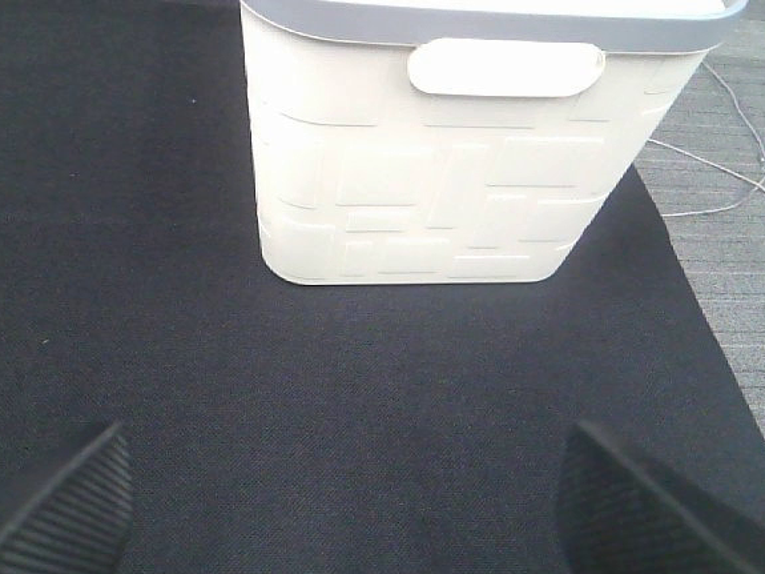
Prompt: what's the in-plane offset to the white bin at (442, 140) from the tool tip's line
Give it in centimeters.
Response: 5.4 cm right, then 2.5 cm up

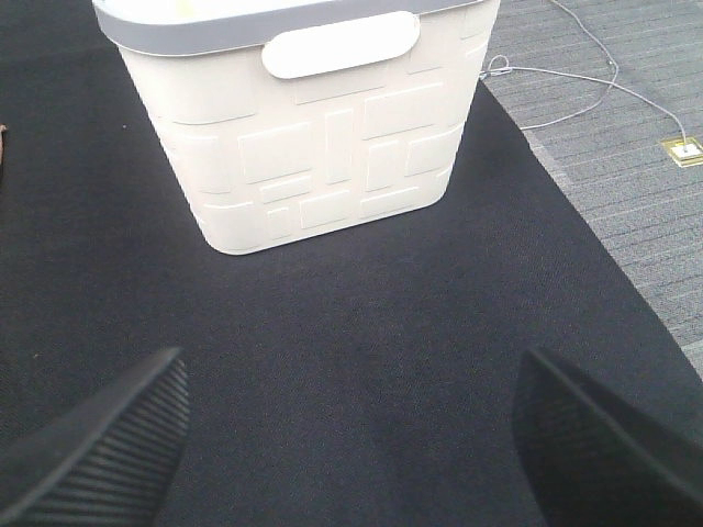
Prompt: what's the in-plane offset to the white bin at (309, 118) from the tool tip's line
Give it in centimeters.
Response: 2.2 cm left, then 2.4 cm up

